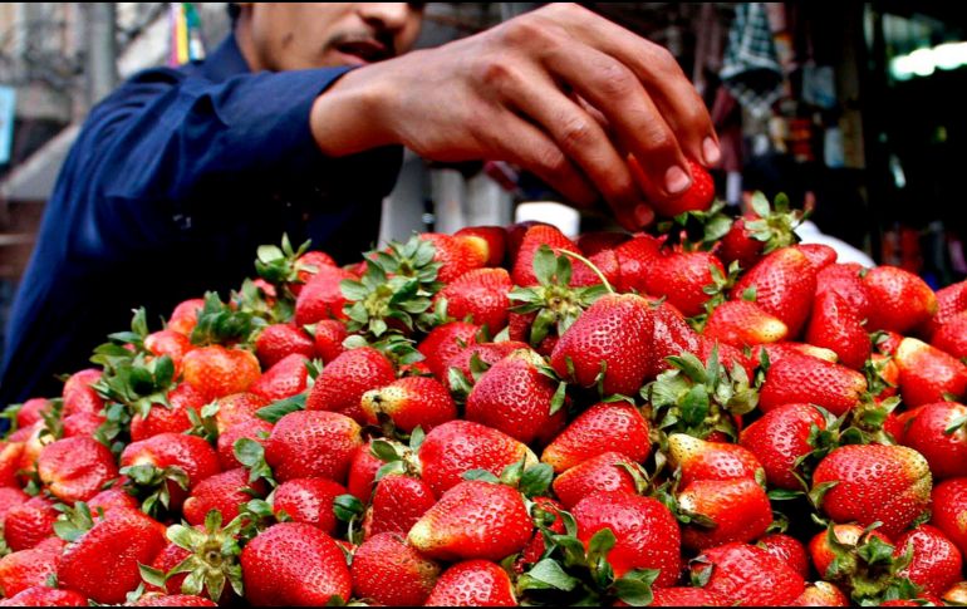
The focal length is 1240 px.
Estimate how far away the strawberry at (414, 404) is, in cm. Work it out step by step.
Edge pixels: (368, 422), (448, 391)
Physical span ≈ 3.2 cm
Span in the image = √((448 - 368)² + (422 - 391)²) = 86 px
Depth = focal length × physical span / span in the image = 1240 × 3.2 / 86 = 46.1 cm
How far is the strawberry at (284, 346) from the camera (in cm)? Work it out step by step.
Edge pixels: (255, 353), (310, 338)
Physical span ≈ 2.6 cm
Span in the image = √((310 - 255)² + (353 - 338)²) = 57 px
Depth = focal length × physical span / span in the image = 1240 × 2.6 / 57 = 56.6 cm
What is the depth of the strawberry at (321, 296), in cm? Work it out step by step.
Edge pixels: (295, 321), (355, 274)
Physical span ≈ 3.5 cm
Span in the image = √((355 - 295)² + (321 - 274)²) = 76 px
Depth = focal length × physical span / span in the image = 1240 × 3.5 / 76 = 57.1 cm
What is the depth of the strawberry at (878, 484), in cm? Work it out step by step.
Edge pixels: (810, 490), (932, 490)
Physical span ≈ 4.3 cm
Span in the image = 932 - 810 = 122 px
Depth = focal length × physical span / span in the image = 1240 × 4.3 / 122 = 43.7 cm
